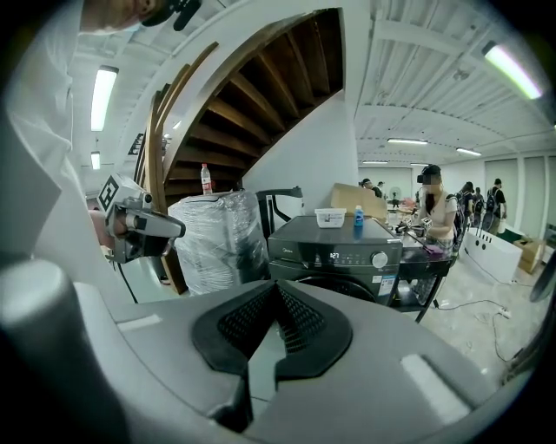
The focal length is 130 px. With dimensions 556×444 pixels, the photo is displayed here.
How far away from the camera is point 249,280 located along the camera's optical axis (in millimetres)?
905

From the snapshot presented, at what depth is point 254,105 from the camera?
101.3cm

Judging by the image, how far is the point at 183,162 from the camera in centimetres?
113.6

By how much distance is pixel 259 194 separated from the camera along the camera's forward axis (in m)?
1.533

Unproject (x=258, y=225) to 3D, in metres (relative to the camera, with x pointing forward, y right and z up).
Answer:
(1.071, -0.168, -0.064)

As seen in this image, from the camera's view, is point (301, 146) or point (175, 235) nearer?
point (175, 235)

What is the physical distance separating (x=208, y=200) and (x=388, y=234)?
0.987 metres

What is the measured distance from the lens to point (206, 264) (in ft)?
2.659

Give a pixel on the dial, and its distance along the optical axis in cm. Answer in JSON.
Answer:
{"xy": [380, 258], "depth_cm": 41.3}

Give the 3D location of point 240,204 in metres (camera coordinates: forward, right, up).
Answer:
(0.857, -0.260, 0.095)

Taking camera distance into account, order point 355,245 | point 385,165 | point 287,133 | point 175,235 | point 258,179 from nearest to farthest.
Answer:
point 175,235 < point 355,245 < point 287,133 < point 258,179 < point 385,165

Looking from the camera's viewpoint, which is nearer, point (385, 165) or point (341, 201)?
point (341, 201)

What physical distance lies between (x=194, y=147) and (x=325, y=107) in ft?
5.871

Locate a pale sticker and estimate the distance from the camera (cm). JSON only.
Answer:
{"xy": [387, 284], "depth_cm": 42.3}

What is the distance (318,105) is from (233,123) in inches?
49.26

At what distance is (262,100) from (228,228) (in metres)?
1.298

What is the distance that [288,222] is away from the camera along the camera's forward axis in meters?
0.880

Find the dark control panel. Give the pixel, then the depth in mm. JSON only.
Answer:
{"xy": [300, 258], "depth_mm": 556}

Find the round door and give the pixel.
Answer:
(342, 291)

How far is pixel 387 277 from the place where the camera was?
16.56 inches

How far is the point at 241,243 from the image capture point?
84.6 centimetres
